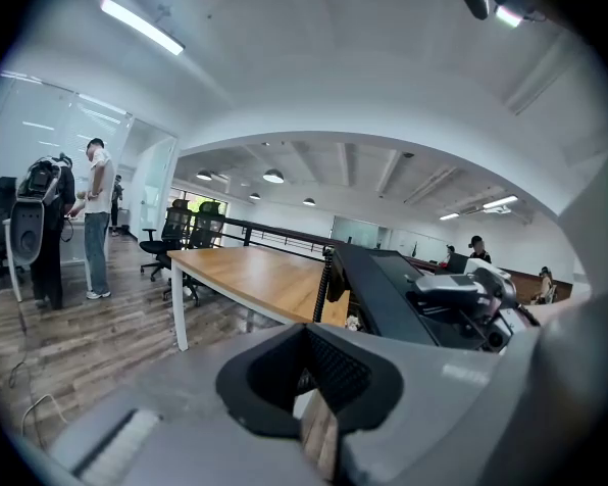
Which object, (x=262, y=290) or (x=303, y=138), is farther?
(x=303, y=138)

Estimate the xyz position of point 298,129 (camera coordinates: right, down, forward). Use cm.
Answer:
(-5.6, -134.1, 157.9)

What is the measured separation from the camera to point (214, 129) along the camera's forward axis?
2.067m

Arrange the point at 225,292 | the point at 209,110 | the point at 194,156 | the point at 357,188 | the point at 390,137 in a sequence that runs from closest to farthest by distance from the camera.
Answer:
the point at 225,292 → the point at 390,137 → the point at 209,110 → the point at 194,156 → the point at 357,188

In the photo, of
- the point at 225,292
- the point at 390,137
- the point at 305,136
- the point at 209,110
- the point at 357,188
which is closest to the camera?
the point at 225,292

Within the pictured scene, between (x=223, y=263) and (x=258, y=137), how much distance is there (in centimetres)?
185.7

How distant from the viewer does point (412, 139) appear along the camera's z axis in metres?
1.223

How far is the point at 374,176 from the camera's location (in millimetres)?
4894

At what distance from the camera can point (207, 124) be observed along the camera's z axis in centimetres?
216.0

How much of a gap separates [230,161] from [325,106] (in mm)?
4644

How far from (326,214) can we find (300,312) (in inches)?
209.50

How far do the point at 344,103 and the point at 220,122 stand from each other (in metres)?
2.035

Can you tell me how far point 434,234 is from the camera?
4621 mm

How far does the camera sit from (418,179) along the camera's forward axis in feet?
12.957

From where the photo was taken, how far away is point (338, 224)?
221.74 inches

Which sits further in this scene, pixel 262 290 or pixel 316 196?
pixel 316 196

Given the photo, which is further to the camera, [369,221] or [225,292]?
[369,221]

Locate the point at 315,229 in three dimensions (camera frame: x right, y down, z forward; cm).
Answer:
(43.4, -50.7, 565.0)

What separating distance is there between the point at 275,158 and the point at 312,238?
170.11 inches

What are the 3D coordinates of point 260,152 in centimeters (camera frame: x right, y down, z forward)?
(-132.8, -282.3, 430.5)

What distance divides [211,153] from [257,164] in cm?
162.5

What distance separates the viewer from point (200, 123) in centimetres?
223.4

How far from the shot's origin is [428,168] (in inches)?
130.14
